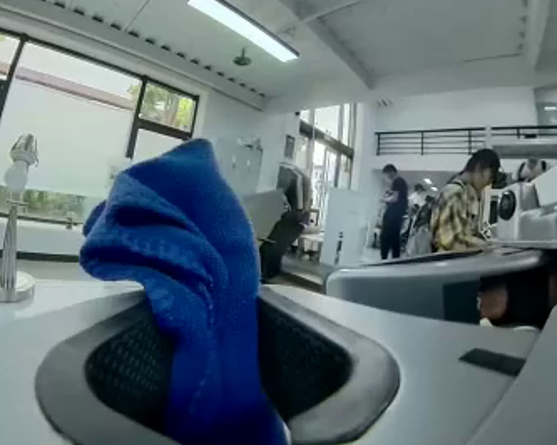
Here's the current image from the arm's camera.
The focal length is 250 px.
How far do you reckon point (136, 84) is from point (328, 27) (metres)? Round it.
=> approx 2.5 m
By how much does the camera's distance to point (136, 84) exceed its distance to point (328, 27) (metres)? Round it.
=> Close to 0.6 m.
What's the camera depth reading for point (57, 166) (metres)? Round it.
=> I'd estimate 2.2 m.
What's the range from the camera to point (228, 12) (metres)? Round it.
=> 1.5 m.
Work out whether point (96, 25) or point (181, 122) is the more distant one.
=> Point (181, 122) is farther.
